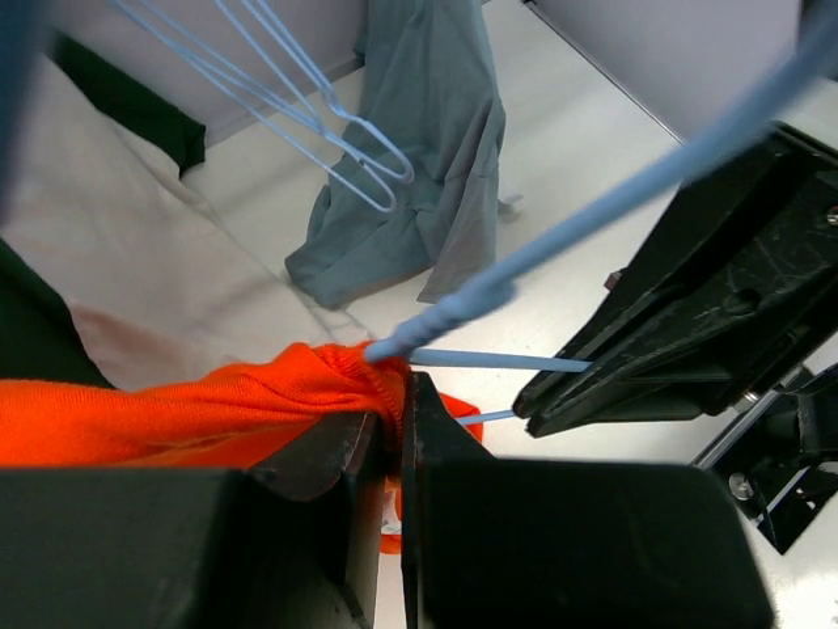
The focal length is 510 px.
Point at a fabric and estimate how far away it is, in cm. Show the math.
Position in the image: (123, 98)
Endpoints: (55, 42), (203, 159)
Apparent size = √((203 - 55)² + (159 - 42)²) = 189 px
Actual size ≈ 21.8 cm
Depth = focal length × actual size / apparent size = 510 × 21.8 / 189 = 58.8 cm
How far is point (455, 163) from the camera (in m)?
0.47
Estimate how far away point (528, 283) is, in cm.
65.9
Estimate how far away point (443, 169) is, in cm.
58.3
